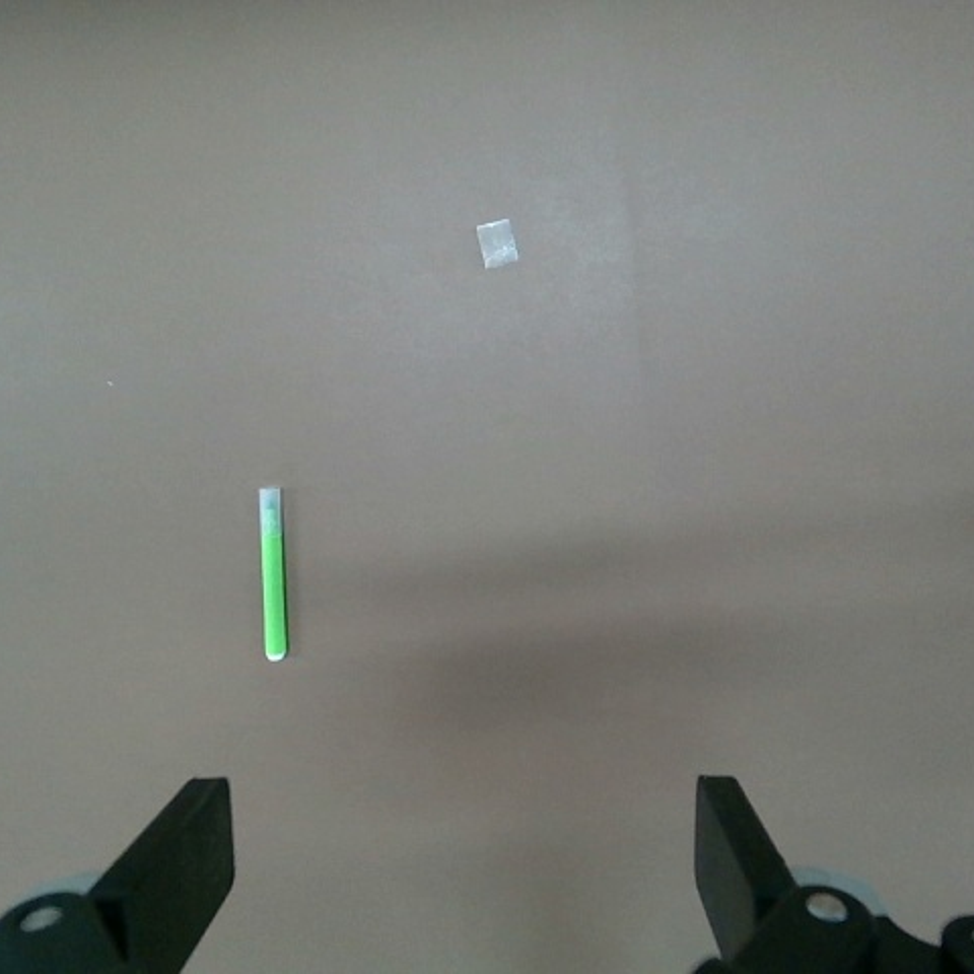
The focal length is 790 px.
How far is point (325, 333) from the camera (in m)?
0.57
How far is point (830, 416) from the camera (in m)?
0.56
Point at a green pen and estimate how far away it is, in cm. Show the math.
Position in the image: (268, 498)
Endpoints: (270, 487), (277, 660)
Size in the image = sqrt((277 - 270)**2 + (660 - 487)**2) = 173 px
True size ~ 13.3 cm
Distance = focal length * true size / size in the image = 790 * 13.3 / 173 = 60.7 cm
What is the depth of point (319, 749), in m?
0.61
